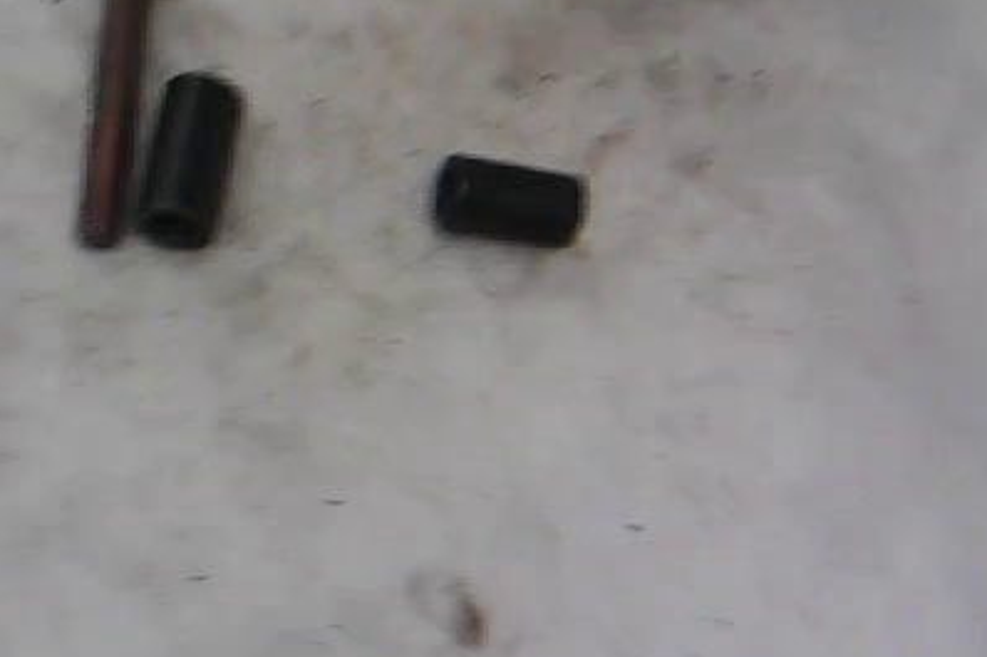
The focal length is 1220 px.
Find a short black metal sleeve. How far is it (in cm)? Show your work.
Position in the image: (182, 187)
Edges: (150, 153), (230, 169)
Size in pixels = √((230 - 150)² + (169 - 153)²) = 82 px
True size ≈ 1.7 cm
Distance = focal length × true size / size in pixels = 1220 × 1.7 / 82 = 25.3 cm
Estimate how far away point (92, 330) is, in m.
0.257
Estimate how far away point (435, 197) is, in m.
0.296
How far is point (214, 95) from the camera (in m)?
0.273
